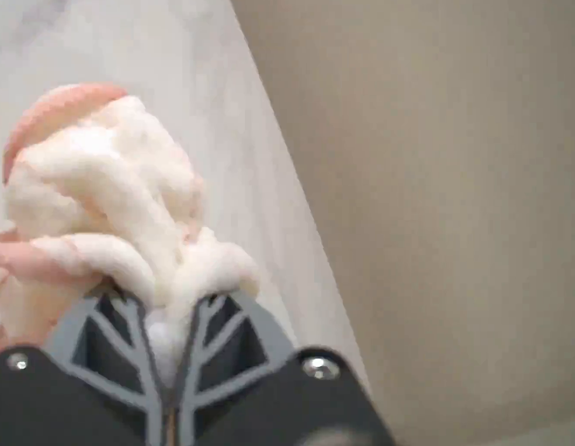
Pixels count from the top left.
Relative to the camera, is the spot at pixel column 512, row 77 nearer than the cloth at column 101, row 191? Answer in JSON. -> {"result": false}
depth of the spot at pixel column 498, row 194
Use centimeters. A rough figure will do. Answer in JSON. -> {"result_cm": 94}
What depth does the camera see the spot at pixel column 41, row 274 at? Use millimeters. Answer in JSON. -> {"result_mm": 87}
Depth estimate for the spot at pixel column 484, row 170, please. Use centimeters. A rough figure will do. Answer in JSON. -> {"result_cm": 93}
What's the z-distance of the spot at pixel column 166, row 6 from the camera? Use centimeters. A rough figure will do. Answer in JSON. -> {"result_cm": 41}
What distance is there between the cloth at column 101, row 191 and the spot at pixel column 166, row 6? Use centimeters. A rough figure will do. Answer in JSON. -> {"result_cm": 40}
